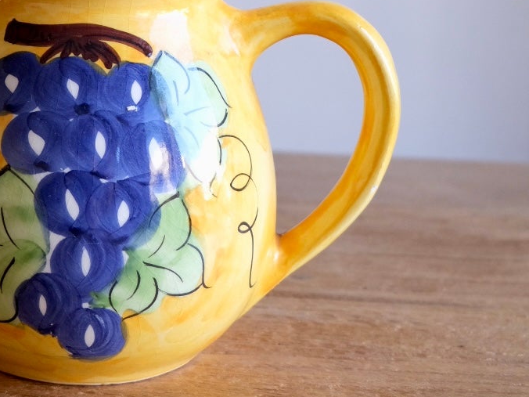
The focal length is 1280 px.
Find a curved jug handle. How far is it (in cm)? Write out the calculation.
Pixel: (373, 117)
Edge pixels: (325, 3), (334, 240)
Size in pixels = √((334 - 325)² + (240 - 3)²) = 237 px
Real size ≈ 8.0 cm
Distance = focal length · real size / size in pixels = 1280 · 8.0 / 237 = 43.2 cm
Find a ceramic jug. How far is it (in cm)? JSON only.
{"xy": [109, 142], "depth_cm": 39.4}
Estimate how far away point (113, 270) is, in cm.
39.3
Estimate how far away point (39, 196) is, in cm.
39.1
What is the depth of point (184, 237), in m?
0.400
